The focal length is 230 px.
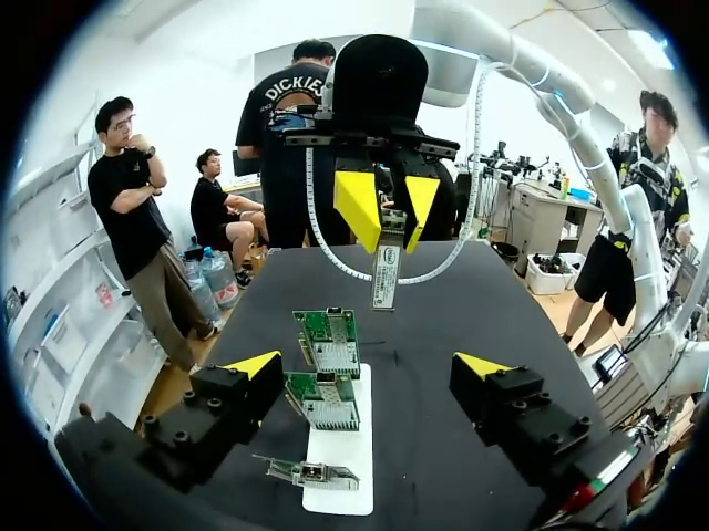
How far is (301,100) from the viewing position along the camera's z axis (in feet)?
1.944

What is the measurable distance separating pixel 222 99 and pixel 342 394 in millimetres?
3240

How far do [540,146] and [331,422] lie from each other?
347.4cm

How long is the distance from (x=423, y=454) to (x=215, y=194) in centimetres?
209.6

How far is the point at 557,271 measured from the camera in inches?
56.41

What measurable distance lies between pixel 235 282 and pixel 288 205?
1.213m

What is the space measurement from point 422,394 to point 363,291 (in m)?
0.262

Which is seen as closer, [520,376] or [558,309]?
[520,376]

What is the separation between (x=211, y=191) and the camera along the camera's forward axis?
1.542 m

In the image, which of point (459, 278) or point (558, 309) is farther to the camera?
point (558, 309)

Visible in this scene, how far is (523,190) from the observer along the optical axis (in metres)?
1.557

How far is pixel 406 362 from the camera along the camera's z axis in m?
0.344

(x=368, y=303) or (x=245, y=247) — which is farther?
(x=245, y=247)

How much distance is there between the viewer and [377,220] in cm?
10.0

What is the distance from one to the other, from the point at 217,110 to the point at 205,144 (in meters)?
0.487

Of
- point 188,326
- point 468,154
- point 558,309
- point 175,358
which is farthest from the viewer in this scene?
point 468,154

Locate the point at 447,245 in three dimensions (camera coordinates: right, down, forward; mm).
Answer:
(245, -77, 671)

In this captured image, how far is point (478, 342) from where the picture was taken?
36.1cm

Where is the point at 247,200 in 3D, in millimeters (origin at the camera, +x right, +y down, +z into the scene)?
(-1058, -627, 1832)

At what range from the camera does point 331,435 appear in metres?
0.240

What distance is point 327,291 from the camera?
0.509m

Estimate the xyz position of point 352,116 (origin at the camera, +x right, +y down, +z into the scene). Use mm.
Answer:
(-10, -115, 147)

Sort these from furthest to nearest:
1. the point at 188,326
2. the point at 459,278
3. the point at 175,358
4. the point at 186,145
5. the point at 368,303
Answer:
the point at 186,145 > the point at 188,326 > the point at 175,358 > the point at 459,278 > the point at 368,303
